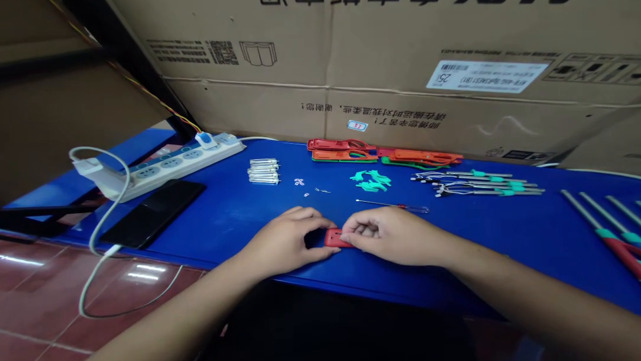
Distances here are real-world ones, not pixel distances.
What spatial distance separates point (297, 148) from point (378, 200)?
0.855 ft

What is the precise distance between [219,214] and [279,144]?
0.904 feet

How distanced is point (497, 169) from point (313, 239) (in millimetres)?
451

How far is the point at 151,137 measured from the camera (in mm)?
511

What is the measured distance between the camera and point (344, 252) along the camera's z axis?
0.274 m

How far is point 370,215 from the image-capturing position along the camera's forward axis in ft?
0.761

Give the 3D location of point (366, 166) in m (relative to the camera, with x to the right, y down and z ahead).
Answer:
(0.102, -0.041, 0.426)

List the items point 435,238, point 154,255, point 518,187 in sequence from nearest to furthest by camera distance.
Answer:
point 435,238 → point 154,255 → point 518,187

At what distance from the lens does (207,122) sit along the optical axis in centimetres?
50.0

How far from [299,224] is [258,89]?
0.368 metres

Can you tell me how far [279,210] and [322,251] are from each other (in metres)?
0.130

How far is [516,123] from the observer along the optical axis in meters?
0.364

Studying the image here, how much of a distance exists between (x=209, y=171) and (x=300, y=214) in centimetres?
27.3

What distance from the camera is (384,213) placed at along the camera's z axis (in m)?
0.221

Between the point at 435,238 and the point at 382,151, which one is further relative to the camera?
the point at 382,151

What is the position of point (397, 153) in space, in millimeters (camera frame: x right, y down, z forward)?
(175, -79, 435)

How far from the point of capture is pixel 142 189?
0.346 metres

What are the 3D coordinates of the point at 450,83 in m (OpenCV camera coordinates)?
(0.211, -0.208, 0.320)

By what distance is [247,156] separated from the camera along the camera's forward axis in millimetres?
444

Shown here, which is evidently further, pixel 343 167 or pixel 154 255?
pixel 343 167

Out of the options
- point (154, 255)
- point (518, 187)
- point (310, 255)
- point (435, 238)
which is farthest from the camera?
point (518, 187)

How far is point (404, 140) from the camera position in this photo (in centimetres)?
44.4
